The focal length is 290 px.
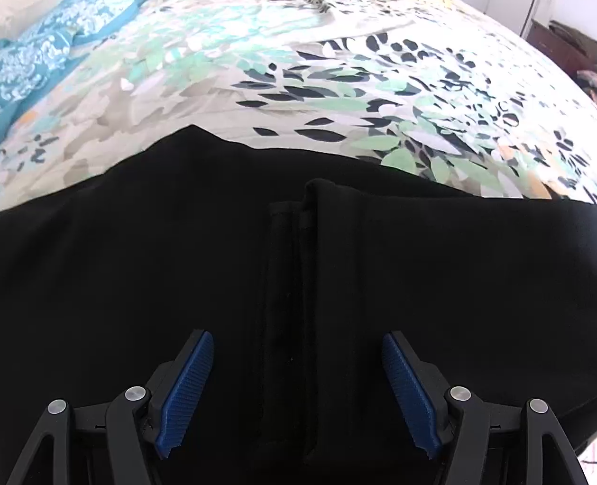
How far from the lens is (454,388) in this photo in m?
0.068

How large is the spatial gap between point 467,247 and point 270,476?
139 millimetres

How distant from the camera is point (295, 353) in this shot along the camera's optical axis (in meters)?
0.109

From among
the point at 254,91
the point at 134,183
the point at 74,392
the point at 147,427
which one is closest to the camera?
the point at 147,427

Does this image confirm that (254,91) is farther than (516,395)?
Yes

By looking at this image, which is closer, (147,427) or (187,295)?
(147,427)

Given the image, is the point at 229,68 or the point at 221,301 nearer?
the point at 221,301

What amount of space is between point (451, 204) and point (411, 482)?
13.8 cm

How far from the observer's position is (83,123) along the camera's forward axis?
0.243 m

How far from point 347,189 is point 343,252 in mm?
32

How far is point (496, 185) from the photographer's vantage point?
198mm

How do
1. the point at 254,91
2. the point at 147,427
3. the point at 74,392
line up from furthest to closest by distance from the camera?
the point at 254,91, the point at 74,392, the point at 147,427

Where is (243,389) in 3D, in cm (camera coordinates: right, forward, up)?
(-2.2, 10.5, -5.8)

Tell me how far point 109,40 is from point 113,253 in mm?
594

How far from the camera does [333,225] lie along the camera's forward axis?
11.9 cm

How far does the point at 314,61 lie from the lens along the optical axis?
12.24 inches

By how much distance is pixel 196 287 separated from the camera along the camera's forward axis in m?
0.126

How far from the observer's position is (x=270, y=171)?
6.25 inches

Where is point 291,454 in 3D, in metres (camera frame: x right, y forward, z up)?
(-0.002, 0.089, -0.079)

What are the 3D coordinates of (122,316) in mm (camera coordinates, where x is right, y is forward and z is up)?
(-81, 114, -33)

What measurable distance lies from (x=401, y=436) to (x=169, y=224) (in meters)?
0.146

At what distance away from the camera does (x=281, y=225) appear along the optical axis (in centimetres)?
13.9

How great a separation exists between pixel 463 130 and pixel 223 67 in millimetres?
276
